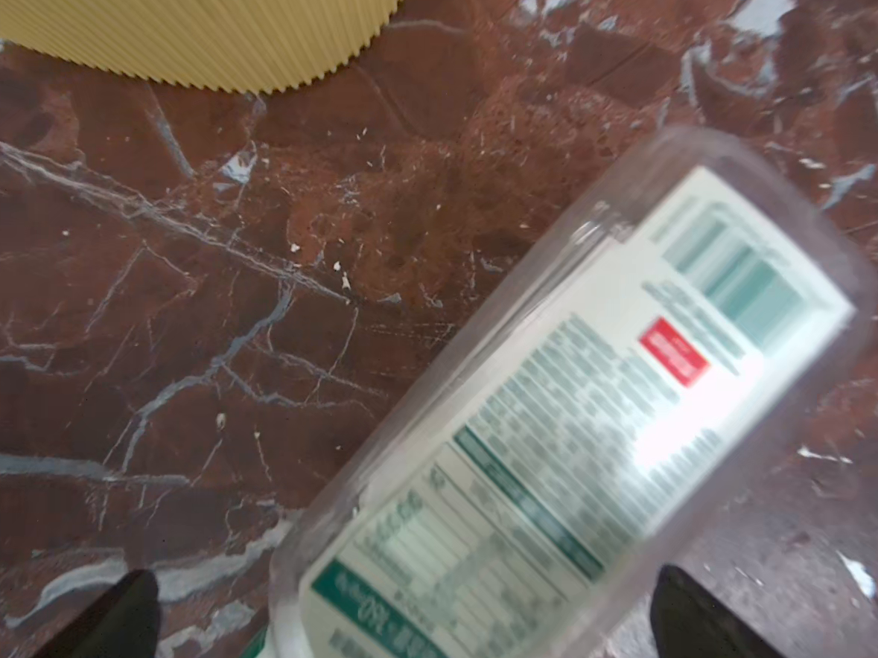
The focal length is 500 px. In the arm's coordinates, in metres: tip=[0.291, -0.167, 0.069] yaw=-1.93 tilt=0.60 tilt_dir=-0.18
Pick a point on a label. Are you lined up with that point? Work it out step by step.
Label: pixel (572, 444)
Going straight down, the gripper lands at: (401, 595)
Gap right in the picture ≈ 0.033 m
Gap up in the picture ≈ 0.028 m
Picture right, in the arm's axes = (cos(yaw), sin(yaw)) = (cos(-1.93), sin(-1.93)) = (-0.352, -0.936)
Picture up, in the arm's axes = (-sin(yaw), cos(yaw)) = (0.936, -0.352)
Move = gap right × picture right + gap up × picture up = 0.033 × (-0.352, -0.936) + 0.028 × (0.936, -0.352) = (0.015, -0.041) m
New position = tip + move = (0.291, -0.167) + (0.015, -0.041) = (0.306, -0.208) m
Distance to move = √(0.015² + (-0.041)²) = 0.044 m
Lined up (within 0.02 m)? 0.044 ≥ 0.02, so no
